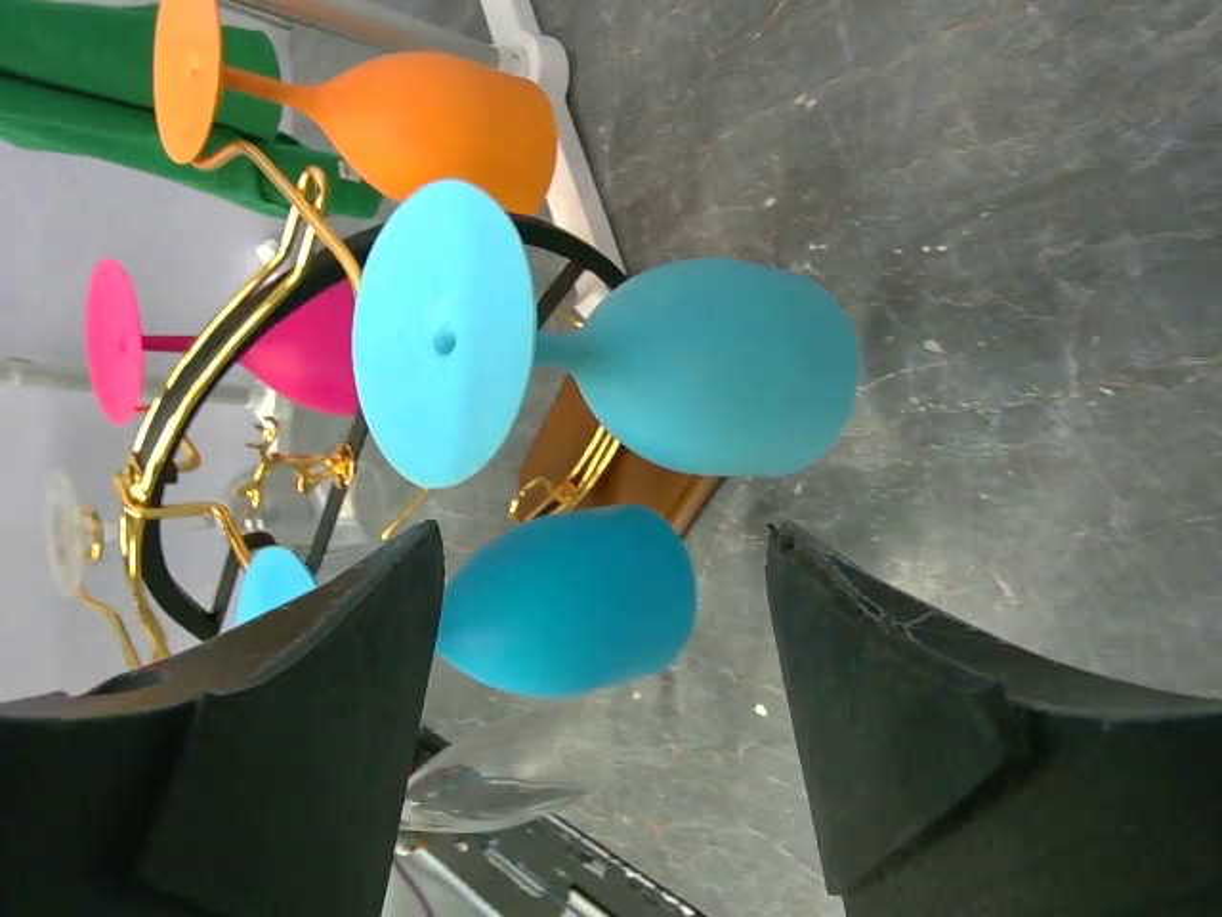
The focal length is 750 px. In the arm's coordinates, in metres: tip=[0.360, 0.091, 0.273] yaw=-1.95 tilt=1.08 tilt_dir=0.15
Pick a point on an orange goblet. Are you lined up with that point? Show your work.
Orange goblet: pixel (413, 119)
Spot straight below the gripper: (995, 487)
Offset right in the image ≈ -0.195 m
Offset up in the image ≈ 0.167 m
Image right, in the arm's axes = (cos(yaw), sin(yaw)) = (cos(-1.95), sin(-1.95)) = (-0.370, -0.929)
Image up, in the arm's axes = (-sin(yaw), cos(yaw)) = (0.929, -0.370)
Move = offset right × image right + offset up × image up = -0.195 × (-0.370, -0.929) + 0.167 × (0.929, -0.370) = (0.227, 0.119) m
New position = tip + move = (0.360, 0.091) + (0.227, 0.119) = (0.587, 0.210) m
Distance to move = √(0.227² + 0.119²) = 0.256 m
Lined up (within 0.02 m)? 0.256 ≥ 0.02, so no
